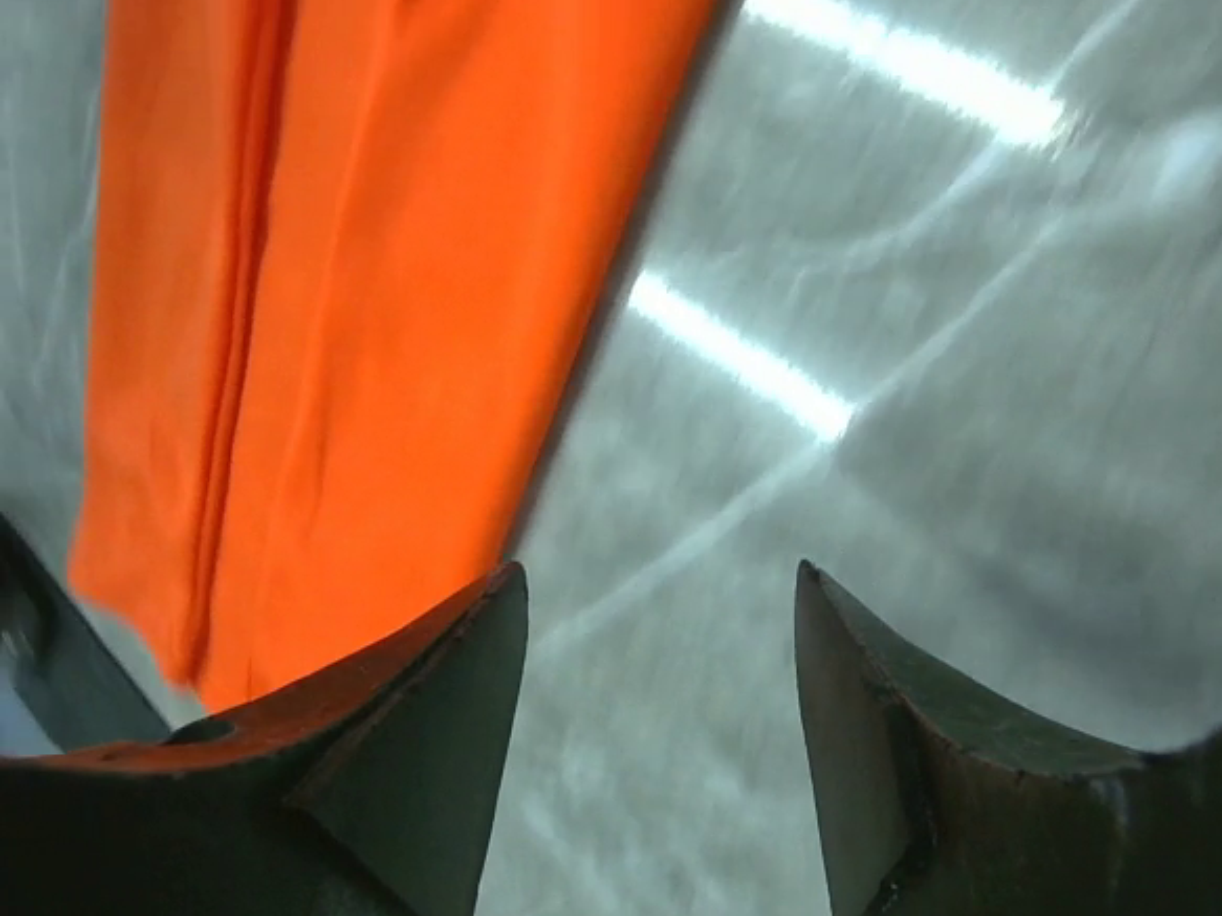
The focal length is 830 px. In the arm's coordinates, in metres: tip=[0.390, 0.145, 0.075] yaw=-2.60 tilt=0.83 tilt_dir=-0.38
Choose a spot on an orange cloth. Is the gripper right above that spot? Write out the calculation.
Orange cloth: pixel (369, 183)
Going straight down, the gripper lands at: (808, 506)
Error right in the picture ≈ -0.145 m
Error up in the picture ≈ 0.083 m
Picture right, in the arm's axes = (cos(yaw), sin(yaw)) = (cos(-2.60), sin(-2.60)) = (-0.857, -0.516)
Picture up, in the arm's axes = (-sin(yaw), cos(yaw)) = (0.516, -0.857)
Move = error right * picture right + error up * picture up = -0.145 * (-0.857, -0.516) + 0.083 * (0.516, -0.857) = (0.167, 0.004) m
New position = tip + move = (0.390, 0.145) + (0.167, 0.004) = (0.557, 0.149) m
Distance to move = sqrt(0.167^2 + 0.004^2) = 0.167 m
Lined up (within 0.02 m)? 0.167 >= 0.02, so no
